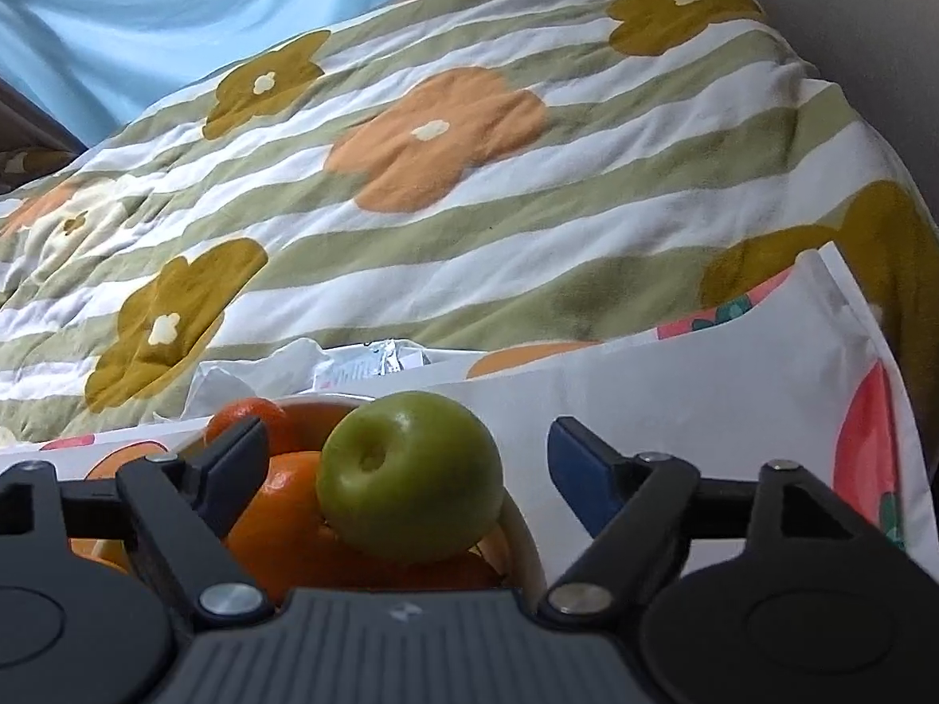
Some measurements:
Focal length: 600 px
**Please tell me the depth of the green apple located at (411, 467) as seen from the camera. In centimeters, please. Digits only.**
13.3

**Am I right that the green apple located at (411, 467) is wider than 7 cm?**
no

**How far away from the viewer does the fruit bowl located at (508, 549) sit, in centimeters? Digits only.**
16.5

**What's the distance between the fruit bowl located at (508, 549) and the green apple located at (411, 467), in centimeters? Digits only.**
5.8

